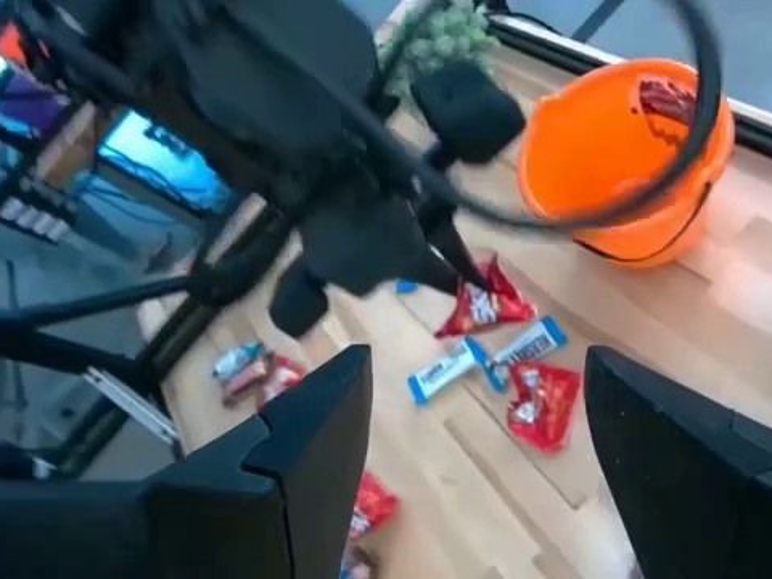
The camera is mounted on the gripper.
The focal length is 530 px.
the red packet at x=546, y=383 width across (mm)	55
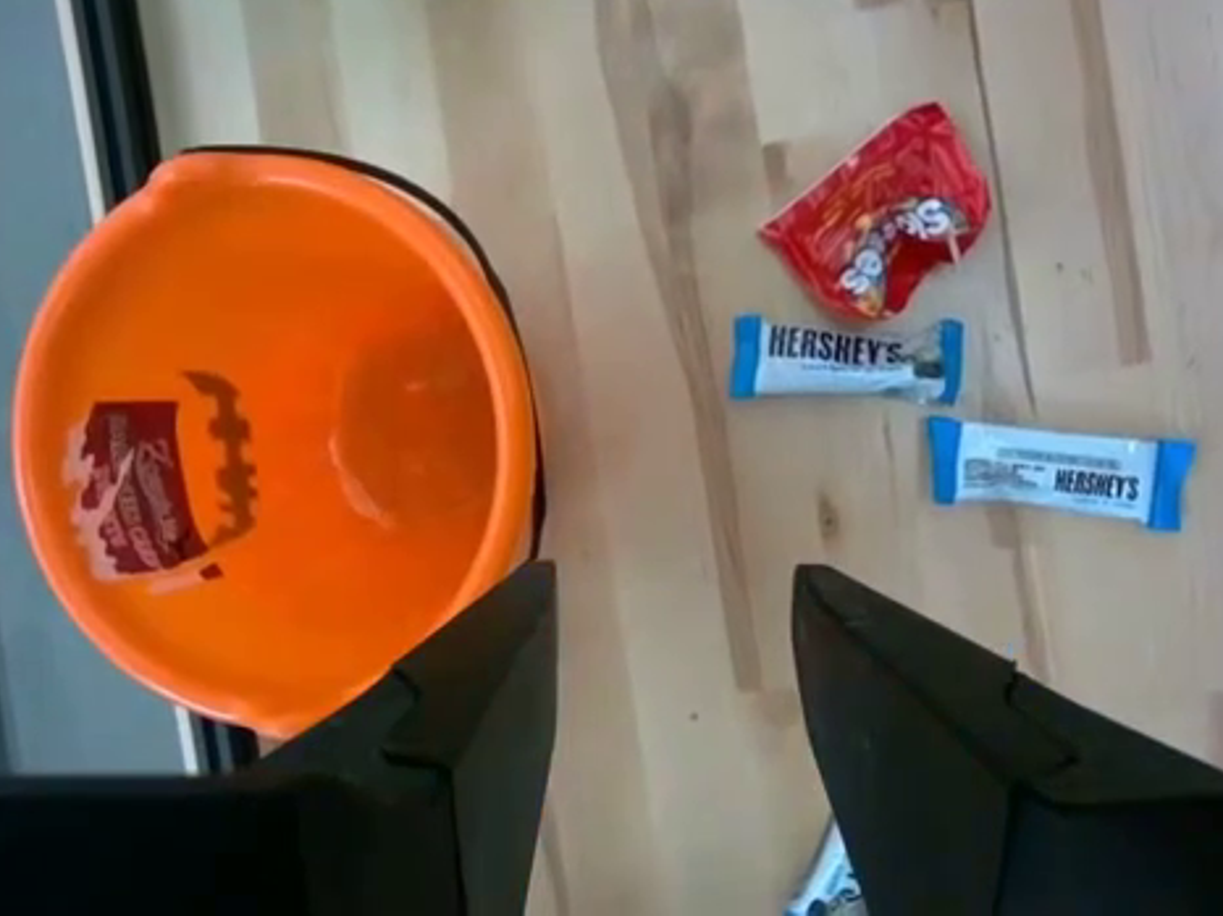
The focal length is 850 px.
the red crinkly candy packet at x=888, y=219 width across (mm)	76
